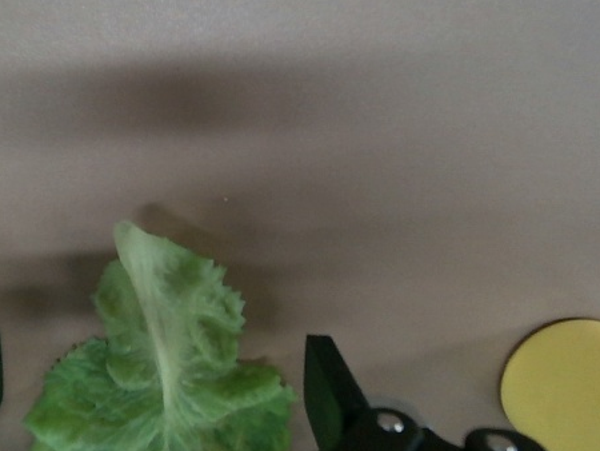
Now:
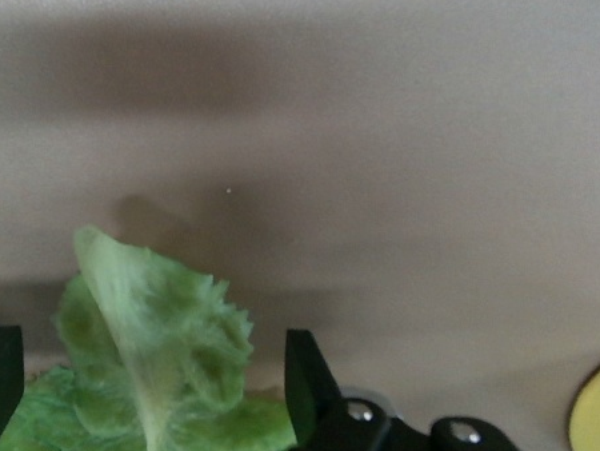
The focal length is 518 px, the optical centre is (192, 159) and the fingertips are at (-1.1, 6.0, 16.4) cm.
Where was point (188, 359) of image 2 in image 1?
[195, 326]
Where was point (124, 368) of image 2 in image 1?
[147, 333]
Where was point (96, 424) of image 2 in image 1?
[124, 379]
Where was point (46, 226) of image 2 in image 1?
[87, 225]
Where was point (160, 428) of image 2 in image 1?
[173, 382]
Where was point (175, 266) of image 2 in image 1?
[186, 252]
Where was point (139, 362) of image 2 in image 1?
[158, 327]
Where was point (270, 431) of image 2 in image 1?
[258, 386]
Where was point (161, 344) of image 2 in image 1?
[175, 312]
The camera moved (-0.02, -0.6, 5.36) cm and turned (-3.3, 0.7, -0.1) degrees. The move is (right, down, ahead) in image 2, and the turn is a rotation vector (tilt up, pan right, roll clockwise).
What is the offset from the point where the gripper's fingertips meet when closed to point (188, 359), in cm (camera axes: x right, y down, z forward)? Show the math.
Match in image 1: (195, 326)
Lens distortion: small
With the camera's turn undone = (195, 326) rotated by (3.3, -0.7, 0.1) degrees = (188, 294)
Shift in y = 294 - 359 = -65 px
Pixels from centre = 294 - 159 = 135 px
Depth = (focal length * move down - pixels from centre * move ahead) / shift = (518 * (-0.6) - 135 * 5.36) / (-65) = (-310.8 - 723.6) / (-65) = -1034.4 / (-65) = 15.9 cm
Right of the camera = (x - centre x) * depth / focal length = (188 - 192) * 15.9 / 518 = -0.1 cm
Down from the camera = (y - centre y) * depth / focal length = (359 - 159) * 15.9 / 518 = 6.1 cm
From the fingertips = (right, down, depth) - fingertips = (-0.1, 6.1, 15.9) - (-1.1, 6.0, 16.4) = (1.0, 0.1, -0.5) cm
Between the fingers? yes
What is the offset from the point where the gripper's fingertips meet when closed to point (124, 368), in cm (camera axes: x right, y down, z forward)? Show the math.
Match in image 1: (147, 333)
Lens distortion: small
With the camera's turn undone = (147, 333) rotated by (3.3, -0.7, 0.1) degrees = (141, 300)
Shift in y = 300 - 368 = -68 px
Pixels from centre = 300 - 159 = 141 px
Depth = (focal length * move down - pixels from centre * move ahead) / shift = (518 * (-0.6) - 141 * 5.36) / (-68) = (-310.8 - 755.76) / (-68) = -1066.56 / (-68) = 15.7 cm
Right of the camera = (x - centre x) * depth / focal length = (124 - 192) * 15.7 / 518 = -2.1 cm
Down from the camera = (y - centre y) * depth / focal length = (368 - 159) * 15.7 / 518 = 6.3 cm
From the fingertips = (right, down, depth) - fingertips = (-2.1, 6.3, 15.7) - (-1.1, 6.0, 16.4) = (-1.0, 0.3, -0.7) cm
Between the fingers? yes
